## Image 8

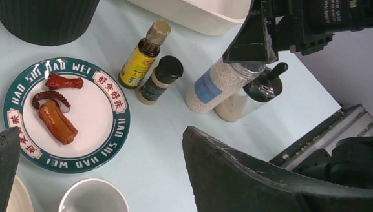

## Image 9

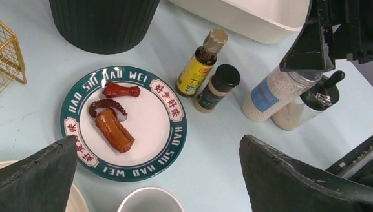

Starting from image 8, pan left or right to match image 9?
left

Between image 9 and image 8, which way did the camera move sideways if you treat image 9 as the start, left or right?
right

